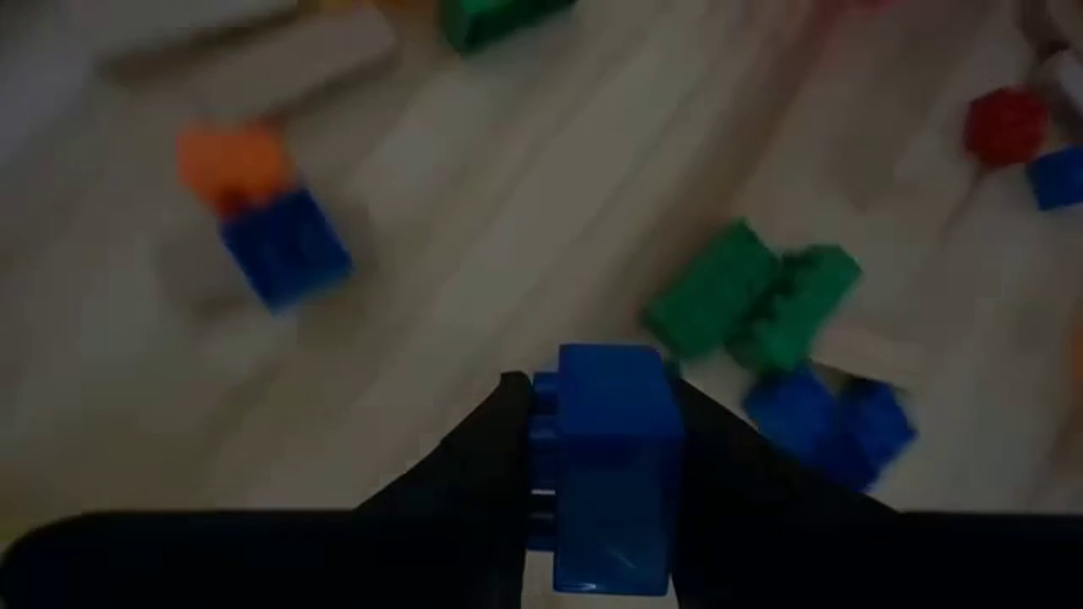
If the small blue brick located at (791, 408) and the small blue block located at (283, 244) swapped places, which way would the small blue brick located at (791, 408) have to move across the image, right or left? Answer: left
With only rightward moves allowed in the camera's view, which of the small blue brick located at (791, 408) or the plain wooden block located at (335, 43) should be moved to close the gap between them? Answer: the plain wooden block
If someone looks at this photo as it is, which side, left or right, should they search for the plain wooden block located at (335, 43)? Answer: left
